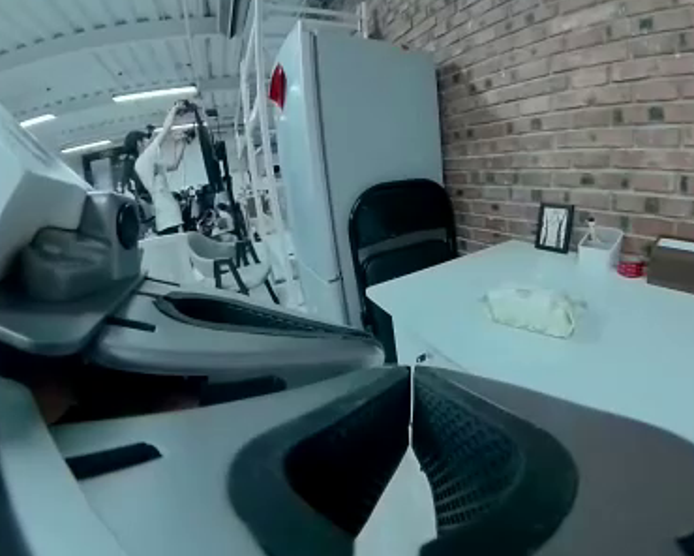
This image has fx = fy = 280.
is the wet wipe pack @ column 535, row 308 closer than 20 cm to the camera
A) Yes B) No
B
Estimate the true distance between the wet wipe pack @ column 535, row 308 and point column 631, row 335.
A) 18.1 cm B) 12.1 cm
A
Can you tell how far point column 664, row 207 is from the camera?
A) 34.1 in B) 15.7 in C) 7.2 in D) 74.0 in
B
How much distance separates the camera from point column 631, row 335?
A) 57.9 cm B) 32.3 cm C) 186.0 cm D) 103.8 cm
B
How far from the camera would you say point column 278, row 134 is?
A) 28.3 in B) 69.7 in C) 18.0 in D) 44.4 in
D
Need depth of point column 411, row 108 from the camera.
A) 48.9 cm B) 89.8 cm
B
